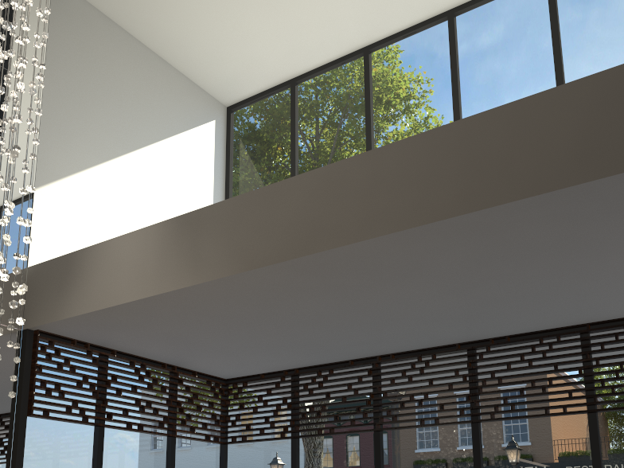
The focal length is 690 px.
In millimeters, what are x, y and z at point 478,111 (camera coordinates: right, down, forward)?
(1434, -1025, 6297)

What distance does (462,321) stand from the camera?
16.3ft

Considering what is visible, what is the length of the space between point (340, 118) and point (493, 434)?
11.5 ft

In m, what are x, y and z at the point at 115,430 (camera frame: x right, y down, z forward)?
(-1.66, 1.62, 5.53)

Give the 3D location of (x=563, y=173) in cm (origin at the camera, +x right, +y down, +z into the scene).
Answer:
(111, -25, 317)

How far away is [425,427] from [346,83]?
3.56 m

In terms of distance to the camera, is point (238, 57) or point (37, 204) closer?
point (37, 204)

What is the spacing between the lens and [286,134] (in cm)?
750

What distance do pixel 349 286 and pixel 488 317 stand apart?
1.23 metres

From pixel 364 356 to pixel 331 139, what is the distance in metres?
2.32

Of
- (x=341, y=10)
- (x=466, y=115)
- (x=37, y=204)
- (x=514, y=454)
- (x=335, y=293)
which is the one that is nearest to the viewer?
(x=335, y=293)

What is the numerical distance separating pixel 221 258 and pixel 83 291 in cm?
126

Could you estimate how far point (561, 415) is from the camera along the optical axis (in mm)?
4918

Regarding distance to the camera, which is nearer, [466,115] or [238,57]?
[466,115]

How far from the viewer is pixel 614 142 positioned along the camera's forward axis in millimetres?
3092

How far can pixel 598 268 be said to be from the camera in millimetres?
4038

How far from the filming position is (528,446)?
5008 mm

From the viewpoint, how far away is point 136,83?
6.91m

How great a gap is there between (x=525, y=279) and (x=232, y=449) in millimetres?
3588

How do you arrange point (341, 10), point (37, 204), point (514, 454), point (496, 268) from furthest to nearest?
point (341, 10), point (37, 204), point (514, 454), point (496, 268)

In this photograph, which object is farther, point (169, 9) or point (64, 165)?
point (169, 9)

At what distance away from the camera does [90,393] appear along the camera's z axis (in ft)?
17.8

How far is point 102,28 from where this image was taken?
22.0 feet
